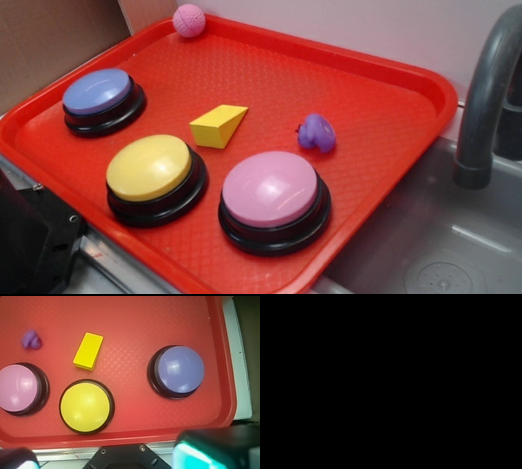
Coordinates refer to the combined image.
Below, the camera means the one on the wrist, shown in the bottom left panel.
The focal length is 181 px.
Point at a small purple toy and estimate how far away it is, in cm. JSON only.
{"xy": [31, 340], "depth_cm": 30.1}
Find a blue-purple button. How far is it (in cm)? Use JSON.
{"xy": [178, 369], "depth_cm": 26.5}
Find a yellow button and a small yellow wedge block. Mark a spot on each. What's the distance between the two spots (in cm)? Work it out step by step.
Yellow button: pixel (85, 406), depth ≈ 25.9 cm
Small yellow wedge block: pixel (88, 350), depth ≈ 28.8 cm
Offset in the image plane ≈ 8.7 cm
Depth offset = 28.8 − 25.9 = 2.9 cm
Distance = √(offset in the image plane² + depth offset²) = √(8.7² + 2.9²) = 9.2 cm
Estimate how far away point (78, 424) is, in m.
0.259
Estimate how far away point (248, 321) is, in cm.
30.8
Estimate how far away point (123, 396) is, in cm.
30.1
